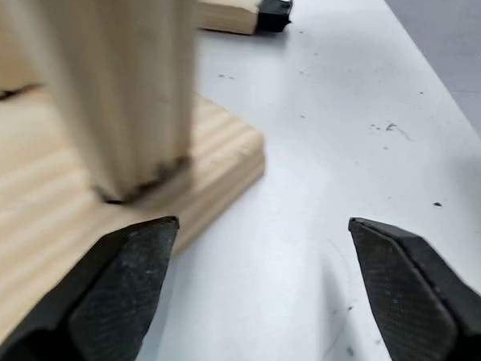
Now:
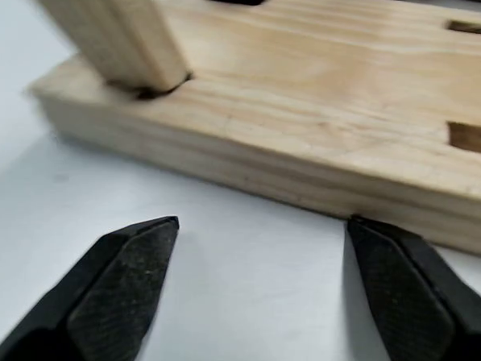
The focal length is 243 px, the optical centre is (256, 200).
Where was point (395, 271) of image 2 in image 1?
on the gripper
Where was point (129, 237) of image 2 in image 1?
on the gripper
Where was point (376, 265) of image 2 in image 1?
on the gripper
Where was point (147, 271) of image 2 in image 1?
on the gripper
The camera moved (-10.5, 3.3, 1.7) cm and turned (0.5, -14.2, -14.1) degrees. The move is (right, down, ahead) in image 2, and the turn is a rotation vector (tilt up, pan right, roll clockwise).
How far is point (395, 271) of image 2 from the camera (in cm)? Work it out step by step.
Same point in image 1: it moves with the camera, so can't triangulate
Depth by eye ≈ 6.3 cm
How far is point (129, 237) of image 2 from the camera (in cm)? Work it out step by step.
Same point in image 1: it moves with the camera, so can't triangulate
Depth by eye ≈ 6.7 cm
